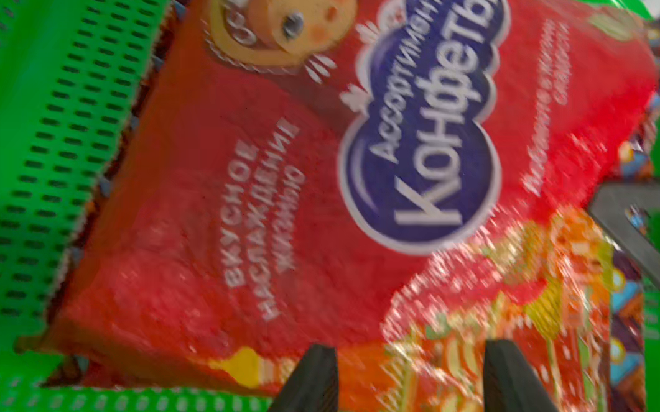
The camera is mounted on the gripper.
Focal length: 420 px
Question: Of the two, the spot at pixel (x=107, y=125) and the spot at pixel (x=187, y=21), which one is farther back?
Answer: the spot at pixel (x=107, y=125)

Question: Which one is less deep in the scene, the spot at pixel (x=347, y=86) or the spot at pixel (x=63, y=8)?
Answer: the spot at pixel (x=347, y=86)

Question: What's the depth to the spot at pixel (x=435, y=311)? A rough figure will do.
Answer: 16 cm

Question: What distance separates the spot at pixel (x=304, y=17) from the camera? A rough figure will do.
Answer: 17 cm

